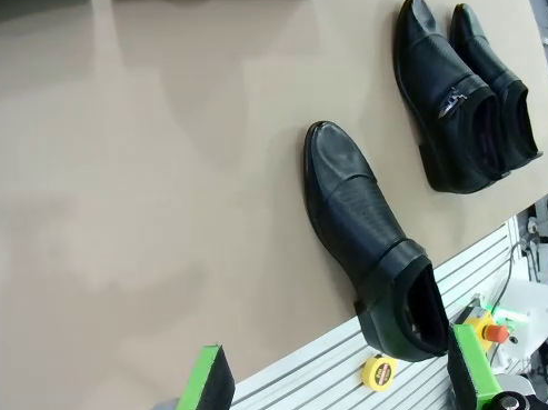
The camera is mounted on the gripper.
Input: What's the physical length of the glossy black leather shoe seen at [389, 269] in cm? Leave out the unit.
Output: 26.3
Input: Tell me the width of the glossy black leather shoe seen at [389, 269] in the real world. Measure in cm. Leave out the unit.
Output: 7.3
